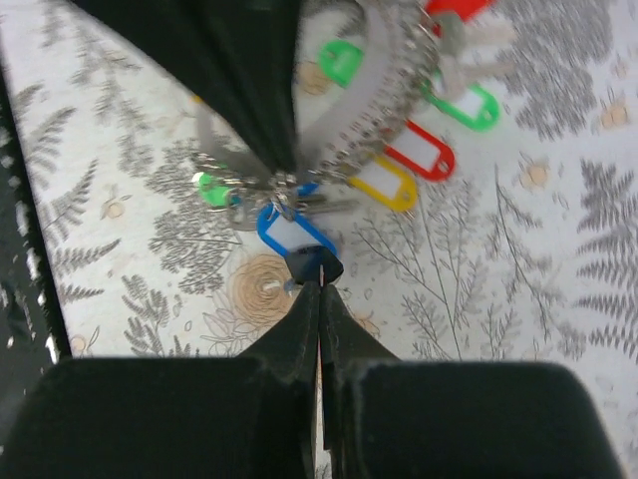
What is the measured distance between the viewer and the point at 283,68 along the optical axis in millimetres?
110

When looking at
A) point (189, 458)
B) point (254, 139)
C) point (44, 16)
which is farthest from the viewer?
point (44, 16)

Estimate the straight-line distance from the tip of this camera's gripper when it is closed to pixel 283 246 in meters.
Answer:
0.058

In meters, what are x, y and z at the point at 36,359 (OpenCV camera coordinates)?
(-0.149, 0.060, 0.200)

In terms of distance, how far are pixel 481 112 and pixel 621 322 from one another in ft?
0.481

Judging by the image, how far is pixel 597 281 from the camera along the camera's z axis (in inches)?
8.76

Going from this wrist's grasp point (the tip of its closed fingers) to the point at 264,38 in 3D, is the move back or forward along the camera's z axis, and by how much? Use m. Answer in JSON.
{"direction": "back", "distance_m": 0.053}

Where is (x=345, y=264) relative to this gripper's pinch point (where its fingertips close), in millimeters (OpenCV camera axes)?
(13, -7, 62)

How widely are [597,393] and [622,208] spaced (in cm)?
10.9

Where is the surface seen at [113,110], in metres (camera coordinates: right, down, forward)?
(-0.109, -0.069, 0.200)

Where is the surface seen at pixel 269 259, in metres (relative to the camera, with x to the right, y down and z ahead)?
(-0.028, 0.008, 0.209)

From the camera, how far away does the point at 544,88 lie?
0.711ft

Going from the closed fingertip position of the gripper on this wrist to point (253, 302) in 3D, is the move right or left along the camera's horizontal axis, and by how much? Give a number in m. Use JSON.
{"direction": "left", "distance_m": 0.036}

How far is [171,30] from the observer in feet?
0.294

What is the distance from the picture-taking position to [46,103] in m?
0.198

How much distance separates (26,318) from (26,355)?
19 mm

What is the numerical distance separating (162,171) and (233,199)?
0.040 meters

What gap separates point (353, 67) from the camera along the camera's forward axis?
0.208 metres

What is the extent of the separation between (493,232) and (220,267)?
151 mm

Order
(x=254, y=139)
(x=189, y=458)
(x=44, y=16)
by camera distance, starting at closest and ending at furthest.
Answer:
(x=189, y=458) → (x=254, y=139) → (x=44, y=16)

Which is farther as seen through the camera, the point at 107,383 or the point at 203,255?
the point at 203,255

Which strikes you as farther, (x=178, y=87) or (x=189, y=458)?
(x=178, y=87)

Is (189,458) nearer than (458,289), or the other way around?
(189,458)

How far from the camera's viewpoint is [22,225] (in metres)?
0.198

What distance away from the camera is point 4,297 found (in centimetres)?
19.8

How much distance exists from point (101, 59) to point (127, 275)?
0.370 feet

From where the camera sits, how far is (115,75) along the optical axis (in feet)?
0.655
